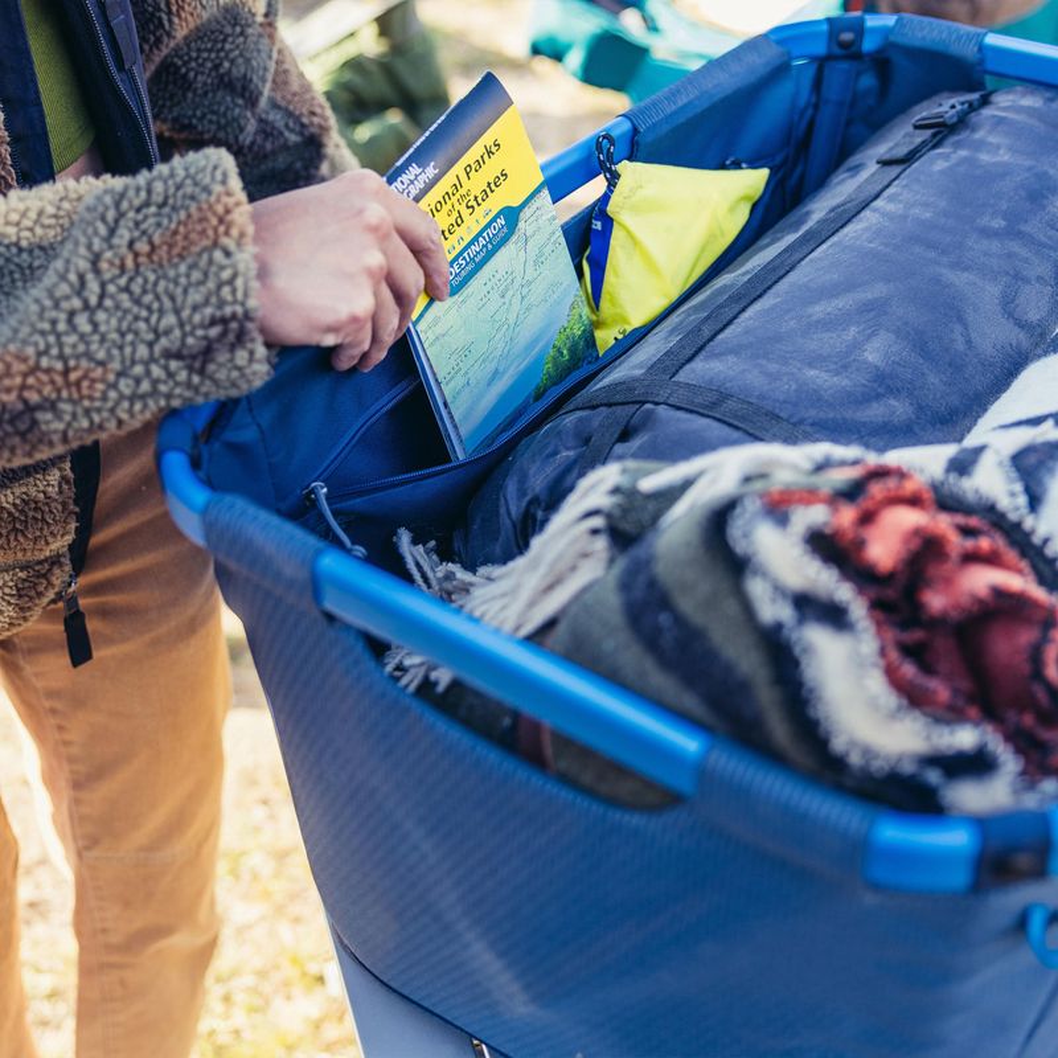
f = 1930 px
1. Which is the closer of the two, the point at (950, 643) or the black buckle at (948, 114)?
the point at (950, 643)
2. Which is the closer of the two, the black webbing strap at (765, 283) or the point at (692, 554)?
the point at (692, 554)
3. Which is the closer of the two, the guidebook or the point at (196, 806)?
the guidebook
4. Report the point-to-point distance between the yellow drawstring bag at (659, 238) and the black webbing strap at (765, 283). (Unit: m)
0.13 m
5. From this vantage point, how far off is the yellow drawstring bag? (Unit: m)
1.28 m
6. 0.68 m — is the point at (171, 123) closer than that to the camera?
no
